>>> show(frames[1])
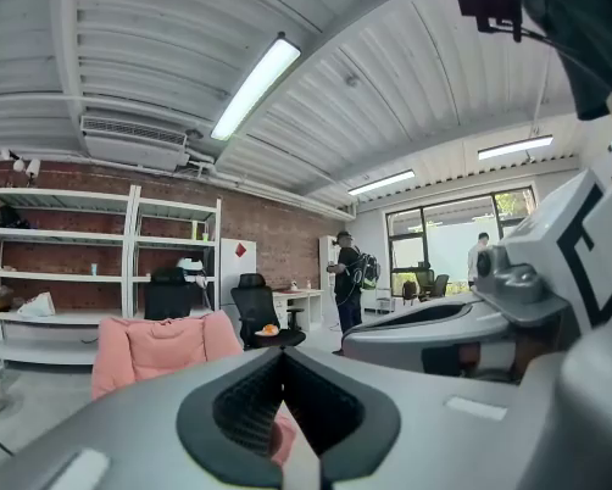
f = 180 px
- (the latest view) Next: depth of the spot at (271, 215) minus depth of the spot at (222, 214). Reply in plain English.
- Roughly 0.71 metres farther from the camera.
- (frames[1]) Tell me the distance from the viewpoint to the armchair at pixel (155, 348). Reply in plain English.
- It's about 0.57 metres away.
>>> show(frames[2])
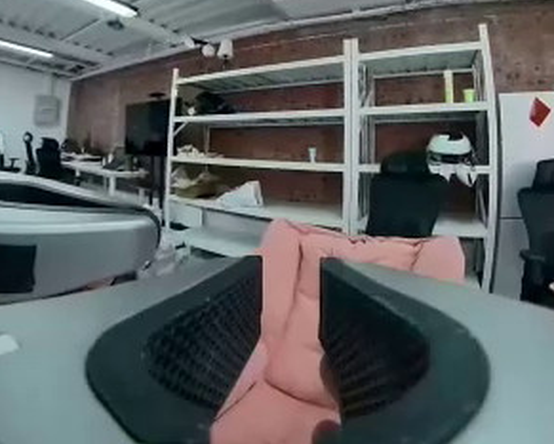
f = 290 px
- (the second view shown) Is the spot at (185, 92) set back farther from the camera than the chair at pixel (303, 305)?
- yes
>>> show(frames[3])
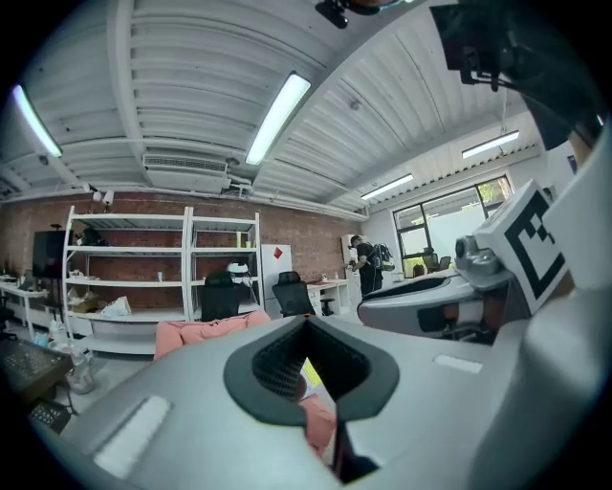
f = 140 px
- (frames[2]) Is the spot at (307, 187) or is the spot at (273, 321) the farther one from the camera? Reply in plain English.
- The spot at (307, 187) is further away.
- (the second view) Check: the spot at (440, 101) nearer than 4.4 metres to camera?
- yes
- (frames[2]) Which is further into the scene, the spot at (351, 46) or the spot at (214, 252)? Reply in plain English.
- The spot at (214, 252) lies farther out.
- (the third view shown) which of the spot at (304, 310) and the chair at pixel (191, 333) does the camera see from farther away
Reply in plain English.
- I'd go with the spot at (304, 310).
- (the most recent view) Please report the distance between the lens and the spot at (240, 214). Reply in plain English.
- Somewhere near 2.64 metres.
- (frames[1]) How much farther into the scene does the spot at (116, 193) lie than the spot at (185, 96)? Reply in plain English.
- 0.28 metres, approximately.
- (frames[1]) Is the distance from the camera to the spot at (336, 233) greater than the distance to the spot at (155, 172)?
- yes
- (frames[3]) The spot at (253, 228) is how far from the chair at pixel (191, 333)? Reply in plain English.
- Somewhere around 1.93 metres.
